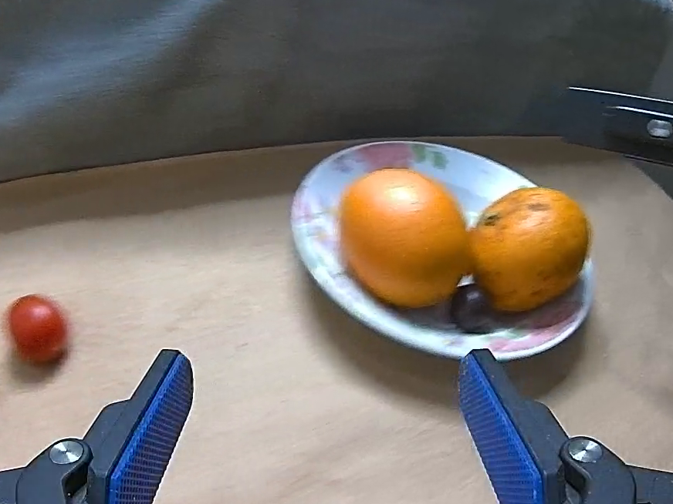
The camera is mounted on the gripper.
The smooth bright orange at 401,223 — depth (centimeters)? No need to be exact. Around 22 cm
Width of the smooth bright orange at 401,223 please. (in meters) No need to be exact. Around 0.06 m
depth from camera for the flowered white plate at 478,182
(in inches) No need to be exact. Around 13 in
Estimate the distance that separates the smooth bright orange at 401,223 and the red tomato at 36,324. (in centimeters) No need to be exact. Around 18 cm
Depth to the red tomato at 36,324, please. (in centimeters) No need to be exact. Around 18 cm
